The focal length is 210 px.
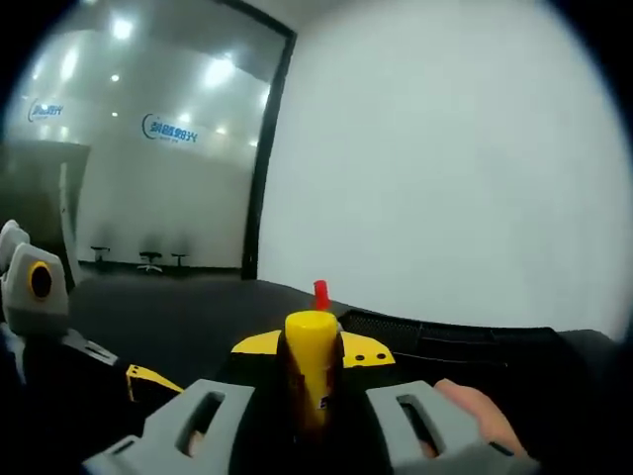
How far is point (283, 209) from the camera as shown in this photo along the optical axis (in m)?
0.767

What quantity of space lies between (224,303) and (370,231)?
16.06 inches

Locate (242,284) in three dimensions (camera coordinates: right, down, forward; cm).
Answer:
(-24.4, 16.2, 66.7)

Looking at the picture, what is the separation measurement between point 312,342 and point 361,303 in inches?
18.49

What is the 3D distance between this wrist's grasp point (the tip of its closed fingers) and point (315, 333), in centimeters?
3.2

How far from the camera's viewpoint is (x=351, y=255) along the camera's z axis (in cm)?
56.6

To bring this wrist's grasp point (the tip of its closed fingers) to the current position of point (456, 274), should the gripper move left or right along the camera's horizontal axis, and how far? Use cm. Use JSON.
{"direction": "right", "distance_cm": 30.2}

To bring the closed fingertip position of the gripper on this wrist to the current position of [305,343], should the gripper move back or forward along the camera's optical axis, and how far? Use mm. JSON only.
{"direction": "back", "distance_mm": 30}

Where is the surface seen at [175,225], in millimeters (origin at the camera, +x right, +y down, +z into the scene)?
(-497, -41, 628)

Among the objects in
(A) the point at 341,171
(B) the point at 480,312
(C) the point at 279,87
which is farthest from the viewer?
(C) the point at 279,87

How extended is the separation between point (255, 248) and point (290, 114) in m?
0.608

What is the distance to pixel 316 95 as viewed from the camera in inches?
28.21

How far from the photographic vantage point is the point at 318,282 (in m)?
0.151

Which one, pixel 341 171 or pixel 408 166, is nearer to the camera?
pixel 408 166

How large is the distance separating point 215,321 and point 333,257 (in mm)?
373

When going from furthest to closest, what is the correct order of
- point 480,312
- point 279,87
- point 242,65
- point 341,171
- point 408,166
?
point 279,87, point 242,65, point 341,171, point 408,166, point 480,312

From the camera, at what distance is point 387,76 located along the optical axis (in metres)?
0.513

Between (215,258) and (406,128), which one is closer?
(406,128)

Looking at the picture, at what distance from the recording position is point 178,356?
0.617ft

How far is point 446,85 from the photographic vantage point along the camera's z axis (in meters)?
0.389

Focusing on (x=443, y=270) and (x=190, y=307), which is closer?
(x=190, y=307)

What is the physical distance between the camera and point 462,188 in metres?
0.384

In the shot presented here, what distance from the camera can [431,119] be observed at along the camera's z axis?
1.410ft

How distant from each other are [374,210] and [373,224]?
0.121 ft

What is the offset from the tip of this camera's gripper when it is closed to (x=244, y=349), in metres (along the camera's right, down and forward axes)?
(-0.044, -0.003, -0.044)

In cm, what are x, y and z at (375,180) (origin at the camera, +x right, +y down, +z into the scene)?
(16.3, -15.1, 53.5)

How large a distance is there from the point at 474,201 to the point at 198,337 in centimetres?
59.0
